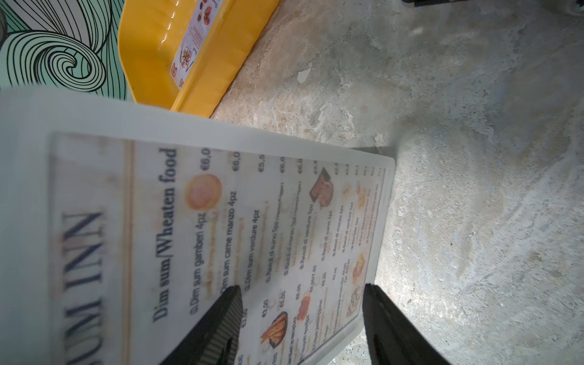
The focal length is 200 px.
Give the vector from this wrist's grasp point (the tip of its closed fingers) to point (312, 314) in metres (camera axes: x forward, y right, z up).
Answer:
(0.054, 0.010, -0.040)

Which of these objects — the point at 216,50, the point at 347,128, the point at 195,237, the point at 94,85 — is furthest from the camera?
the point at 94,85

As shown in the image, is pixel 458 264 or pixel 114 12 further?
pixel 114 12

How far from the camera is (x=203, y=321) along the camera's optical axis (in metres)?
0.074

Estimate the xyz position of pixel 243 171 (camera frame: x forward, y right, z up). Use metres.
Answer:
(0.090, -0.024, 0.004)

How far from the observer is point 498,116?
15.9 cm

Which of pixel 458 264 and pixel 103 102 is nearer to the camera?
pixel 103 102

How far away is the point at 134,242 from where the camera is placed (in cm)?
6.7

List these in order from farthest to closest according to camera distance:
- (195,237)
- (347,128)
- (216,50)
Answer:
(216,50) > (347,128) > (195,237)

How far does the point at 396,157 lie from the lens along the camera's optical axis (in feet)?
0.648

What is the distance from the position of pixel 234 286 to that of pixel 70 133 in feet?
0.250

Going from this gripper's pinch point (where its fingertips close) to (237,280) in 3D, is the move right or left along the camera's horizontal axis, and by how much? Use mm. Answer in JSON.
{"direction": "left", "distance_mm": 29}

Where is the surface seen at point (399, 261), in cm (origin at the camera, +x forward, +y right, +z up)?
(19.8, 9.8, -7.3)

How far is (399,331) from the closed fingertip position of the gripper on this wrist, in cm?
4.6

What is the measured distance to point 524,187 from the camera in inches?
6.00

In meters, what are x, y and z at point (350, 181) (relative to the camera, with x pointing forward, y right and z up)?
(0.153, 0.040, -0.001)

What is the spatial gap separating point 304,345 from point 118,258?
13.7 cm

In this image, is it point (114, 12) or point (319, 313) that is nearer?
point (319, 313)

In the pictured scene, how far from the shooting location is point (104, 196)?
6.1cm

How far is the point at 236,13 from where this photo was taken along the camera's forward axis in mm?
234

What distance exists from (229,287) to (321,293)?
83 millimetres

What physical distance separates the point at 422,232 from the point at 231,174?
0.591ft

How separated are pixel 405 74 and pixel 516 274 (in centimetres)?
17.6

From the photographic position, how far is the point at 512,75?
0.154m

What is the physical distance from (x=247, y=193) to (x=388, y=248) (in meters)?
0.168

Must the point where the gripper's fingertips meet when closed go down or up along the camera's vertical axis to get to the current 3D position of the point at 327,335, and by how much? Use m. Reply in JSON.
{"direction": "down", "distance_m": 0.069}

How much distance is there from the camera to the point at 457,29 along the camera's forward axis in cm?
17.0
